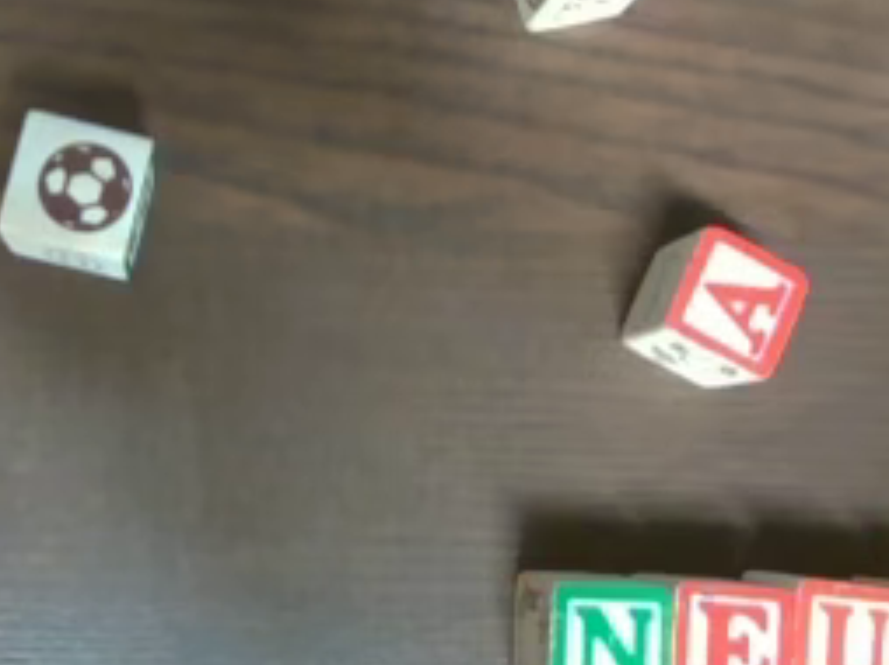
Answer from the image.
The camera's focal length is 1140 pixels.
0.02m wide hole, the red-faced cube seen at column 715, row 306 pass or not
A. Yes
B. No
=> B
